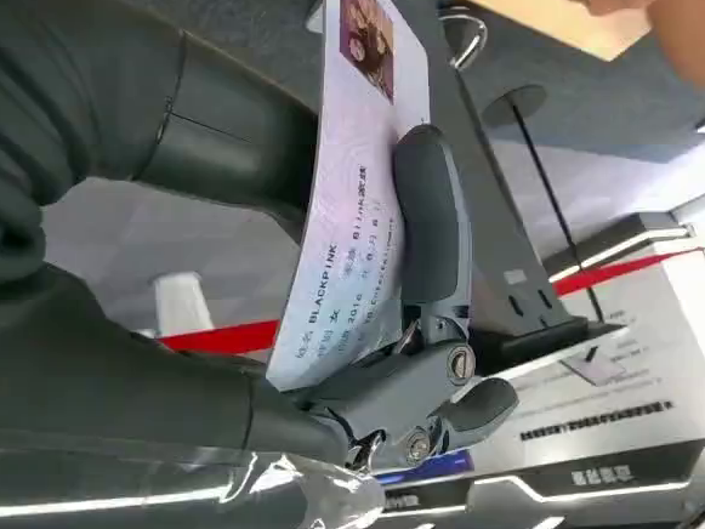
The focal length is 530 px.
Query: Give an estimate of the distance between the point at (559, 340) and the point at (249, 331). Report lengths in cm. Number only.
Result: 58.8
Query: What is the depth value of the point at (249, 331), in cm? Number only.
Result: 95.0
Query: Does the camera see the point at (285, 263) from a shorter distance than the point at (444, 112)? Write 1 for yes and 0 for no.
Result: 0
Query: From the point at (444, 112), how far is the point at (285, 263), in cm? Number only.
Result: 206.4
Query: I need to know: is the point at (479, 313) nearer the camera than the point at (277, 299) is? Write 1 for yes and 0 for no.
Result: 1
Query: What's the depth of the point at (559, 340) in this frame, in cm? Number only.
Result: 99.3
